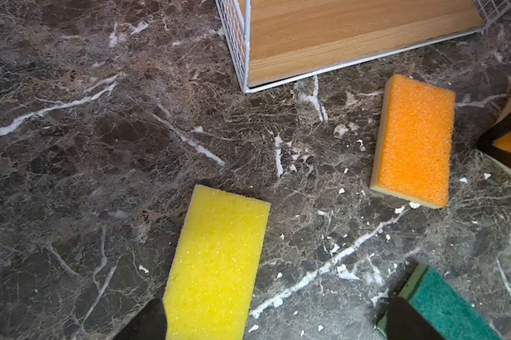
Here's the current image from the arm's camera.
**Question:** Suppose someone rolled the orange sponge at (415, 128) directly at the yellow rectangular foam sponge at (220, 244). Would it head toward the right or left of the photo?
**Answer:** Left.

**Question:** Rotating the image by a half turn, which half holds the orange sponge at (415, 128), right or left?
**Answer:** Left.

